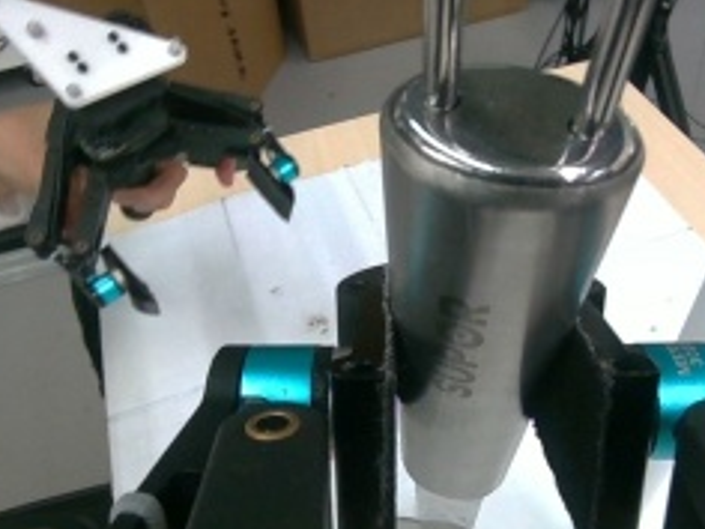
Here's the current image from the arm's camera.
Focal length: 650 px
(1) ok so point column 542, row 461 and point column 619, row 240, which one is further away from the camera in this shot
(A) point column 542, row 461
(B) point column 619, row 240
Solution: (B) point column 619, row 240
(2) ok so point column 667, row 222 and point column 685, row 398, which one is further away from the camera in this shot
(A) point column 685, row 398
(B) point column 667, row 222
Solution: (B) point column 667, row 222
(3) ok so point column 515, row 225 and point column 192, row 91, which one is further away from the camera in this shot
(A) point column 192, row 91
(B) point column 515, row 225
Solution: (A) point column 192, row 91
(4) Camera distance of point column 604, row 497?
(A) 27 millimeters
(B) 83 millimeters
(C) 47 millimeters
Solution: (B) 83 millimeters
